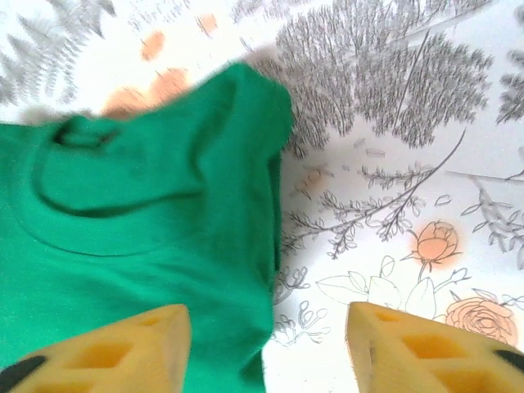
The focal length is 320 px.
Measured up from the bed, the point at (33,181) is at 5.2 cm.
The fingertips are 7.6 cm off the bed.
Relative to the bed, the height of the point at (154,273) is 4.7 cm.
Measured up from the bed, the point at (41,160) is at 4.8 cm.
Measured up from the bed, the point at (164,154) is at 4.3 cm.
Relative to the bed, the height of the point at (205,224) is 4.1 cm.
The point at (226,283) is 3.9 cm above the bed.
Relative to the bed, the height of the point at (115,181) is 4.8 cm.
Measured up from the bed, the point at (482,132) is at 0.0 cm.
